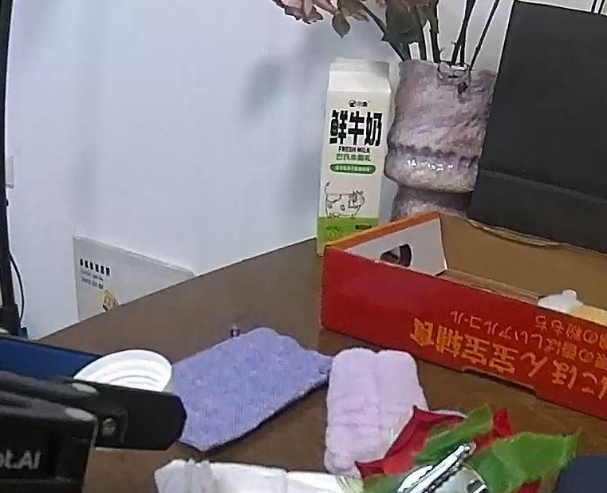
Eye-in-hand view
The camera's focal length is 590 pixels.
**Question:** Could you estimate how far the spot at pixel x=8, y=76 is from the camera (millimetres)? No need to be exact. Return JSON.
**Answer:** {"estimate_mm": 1443}

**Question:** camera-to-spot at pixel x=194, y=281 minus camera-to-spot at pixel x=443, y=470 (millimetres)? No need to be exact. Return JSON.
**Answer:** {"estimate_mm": 467}

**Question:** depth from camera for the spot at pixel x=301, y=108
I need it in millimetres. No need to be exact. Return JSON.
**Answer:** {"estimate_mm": 894}

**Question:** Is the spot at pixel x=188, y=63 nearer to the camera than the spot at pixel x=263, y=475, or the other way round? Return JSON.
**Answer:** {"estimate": "spot at pixel x=263, y=475"}

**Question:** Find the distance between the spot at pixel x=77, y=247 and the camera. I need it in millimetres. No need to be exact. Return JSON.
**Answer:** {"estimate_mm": 1319}

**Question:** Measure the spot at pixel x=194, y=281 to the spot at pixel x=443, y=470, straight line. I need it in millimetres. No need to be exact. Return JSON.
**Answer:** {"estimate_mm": 489}

